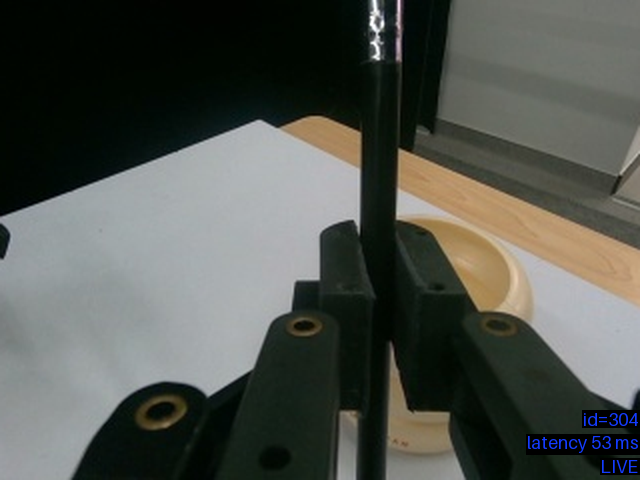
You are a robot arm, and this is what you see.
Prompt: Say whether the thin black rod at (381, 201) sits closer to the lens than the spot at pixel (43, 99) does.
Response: yes

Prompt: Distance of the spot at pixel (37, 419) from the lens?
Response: 26.9 centimeters

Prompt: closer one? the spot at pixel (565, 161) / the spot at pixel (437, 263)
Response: the spot at pixel (437, 263)

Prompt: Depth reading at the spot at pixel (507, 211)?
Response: 44.0 centimeters

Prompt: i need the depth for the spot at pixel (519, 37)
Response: 146.9 centimeters

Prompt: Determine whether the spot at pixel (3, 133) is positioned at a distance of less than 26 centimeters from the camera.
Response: no

